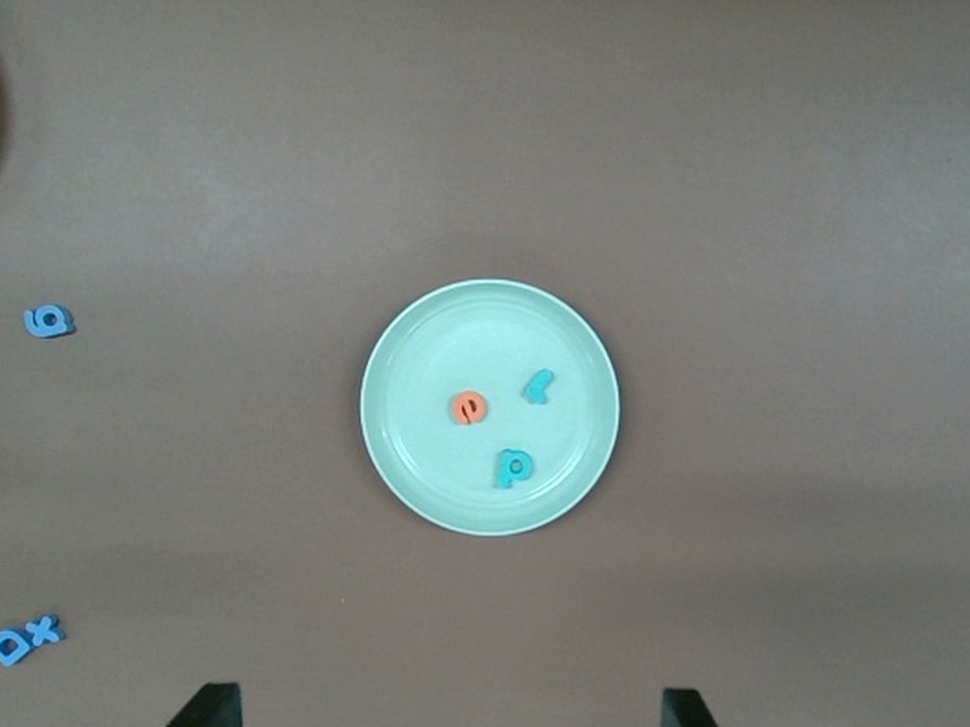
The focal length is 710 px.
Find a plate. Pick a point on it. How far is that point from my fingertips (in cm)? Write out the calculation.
Where the fingertips would meet: at (458, 703), depth ~ 16.4 cm
Plate: at (490, 391), depth ~ 56.4 cm
Ahead = object depth - fingertip depth = 56.4 - 16.4 = 40.0 cm
Right of the fingertips ~ -0.1 cm
Down from the fingertips ~ -10.2 cm
Straight-line distance = sqrt(ahead**2 + right**2 + down**2) = sqrt(40.0**2 + (-0.1)**2 + (-10.2)**2) = 41.3 cm
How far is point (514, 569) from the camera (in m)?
0.60
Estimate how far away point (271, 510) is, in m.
0.59
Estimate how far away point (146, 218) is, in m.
0.56
